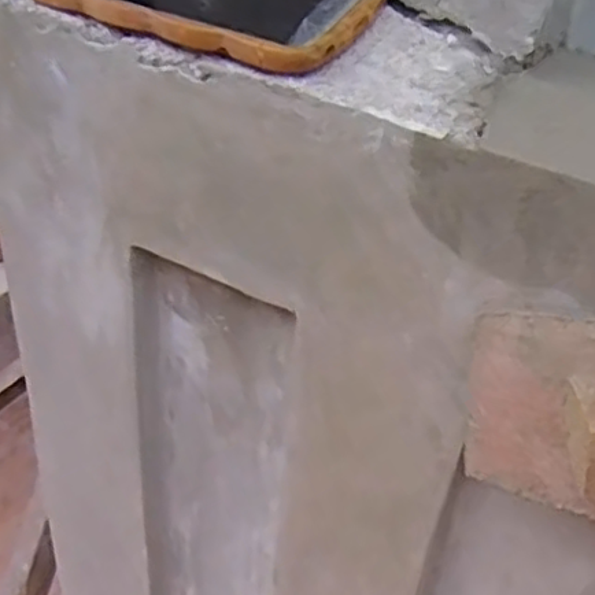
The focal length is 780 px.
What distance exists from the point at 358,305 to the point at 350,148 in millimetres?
76

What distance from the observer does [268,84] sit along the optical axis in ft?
1.030

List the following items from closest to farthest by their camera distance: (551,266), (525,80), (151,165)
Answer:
(551,266), (525,80), (151,165)

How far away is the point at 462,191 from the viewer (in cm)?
29.7

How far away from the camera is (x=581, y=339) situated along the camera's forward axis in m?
0.295

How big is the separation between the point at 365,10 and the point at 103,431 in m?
0.326

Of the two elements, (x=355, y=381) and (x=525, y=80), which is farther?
(x=355, y=381)

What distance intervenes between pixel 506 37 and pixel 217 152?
13.6 centimetres

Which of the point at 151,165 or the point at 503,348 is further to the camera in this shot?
the point at 151,165

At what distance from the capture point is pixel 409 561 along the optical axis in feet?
1.409

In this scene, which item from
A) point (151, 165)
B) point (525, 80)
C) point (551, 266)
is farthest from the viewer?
point (151, 165)

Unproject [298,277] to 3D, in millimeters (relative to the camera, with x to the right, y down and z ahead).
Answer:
(0, -9, 360)

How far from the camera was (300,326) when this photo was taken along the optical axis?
0.376m

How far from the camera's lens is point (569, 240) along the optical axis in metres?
0.285

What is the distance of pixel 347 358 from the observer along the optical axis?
37.2cm

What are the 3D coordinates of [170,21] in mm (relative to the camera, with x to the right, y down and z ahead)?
(-52, -114, 325)

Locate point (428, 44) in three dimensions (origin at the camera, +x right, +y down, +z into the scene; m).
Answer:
(0.055, -0.107, 0.328)

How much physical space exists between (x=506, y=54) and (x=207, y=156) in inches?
5.48

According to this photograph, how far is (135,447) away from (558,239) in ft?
1.069

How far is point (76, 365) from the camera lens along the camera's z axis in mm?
491

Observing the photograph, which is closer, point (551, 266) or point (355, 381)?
point (551, 266)

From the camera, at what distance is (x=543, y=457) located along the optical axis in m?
0.317

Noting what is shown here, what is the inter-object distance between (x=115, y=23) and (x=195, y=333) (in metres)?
0.177
